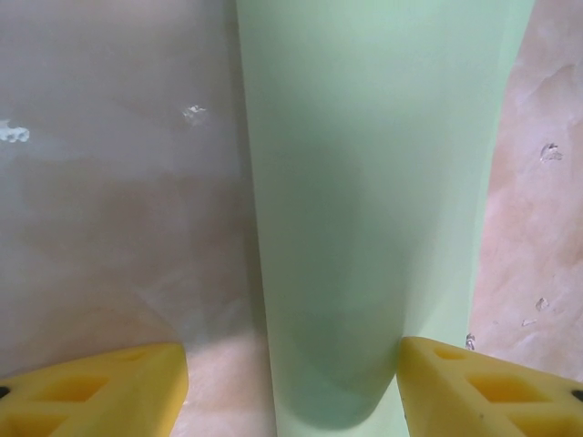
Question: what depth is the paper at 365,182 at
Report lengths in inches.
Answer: 3.3in.

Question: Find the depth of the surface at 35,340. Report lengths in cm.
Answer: 7.5cm.

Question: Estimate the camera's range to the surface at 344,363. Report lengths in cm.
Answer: 9.5cm.

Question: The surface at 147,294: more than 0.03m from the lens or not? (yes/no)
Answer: Yes.

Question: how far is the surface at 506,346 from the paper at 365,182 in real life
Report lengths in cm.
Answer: 12.8cm.

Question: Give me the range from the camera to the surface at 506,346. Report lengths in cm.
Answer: 15.9cm.

